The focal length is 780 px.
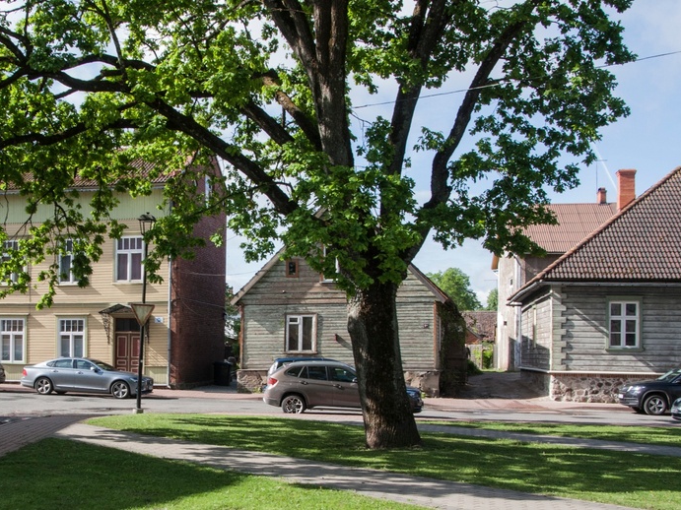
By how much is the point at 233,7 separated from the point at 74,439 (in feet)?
27.6

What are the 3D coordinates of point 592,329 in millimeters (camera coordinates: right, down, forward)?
(9212, 2718, 28842)

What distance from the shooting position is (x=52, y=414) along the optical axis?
21.0 m

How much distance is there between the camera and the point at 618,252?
94.6ft

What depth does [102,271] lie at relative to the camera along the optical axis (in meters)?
34.5

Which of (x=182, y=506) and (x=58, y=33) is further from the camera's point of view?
(x=58, y=33)

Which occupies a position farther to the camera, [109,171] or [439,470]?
[109,171]

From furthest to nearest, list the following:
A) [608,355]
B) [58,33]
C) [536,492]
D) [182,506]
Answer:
[608,355] → [58,33] → [536,492] → [182,506]

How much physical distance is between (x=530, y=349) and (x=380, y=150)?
24.3 m

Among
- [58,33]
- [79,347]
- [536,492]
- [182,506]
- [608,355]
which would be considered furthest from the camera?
[79,347]

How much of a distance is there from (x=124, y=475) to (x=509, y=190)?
7588mm

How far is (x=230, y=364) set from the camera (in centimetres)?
3765

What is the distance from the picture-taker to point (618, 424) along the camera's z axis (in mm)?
20473

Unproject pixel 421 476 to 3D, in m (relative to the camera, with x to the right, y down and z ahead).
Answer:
(1.13, 3.10, 11.01)

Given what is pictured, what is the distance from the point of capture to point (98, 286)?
34.4 m

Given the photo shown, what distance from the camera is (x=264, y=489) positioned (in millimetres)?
9554

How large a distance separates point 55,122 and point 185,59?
9.39 feet

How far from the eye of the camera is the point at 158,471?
1084 cm

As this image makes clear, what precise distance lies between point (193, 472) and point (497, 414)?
14809 millimetres

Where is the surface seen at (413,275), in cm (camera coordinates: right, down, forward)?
(300, 83, 3235)

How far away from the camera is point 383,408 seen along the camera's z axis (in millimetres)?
13431

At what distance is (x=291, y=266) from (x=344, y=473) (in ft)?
74.3
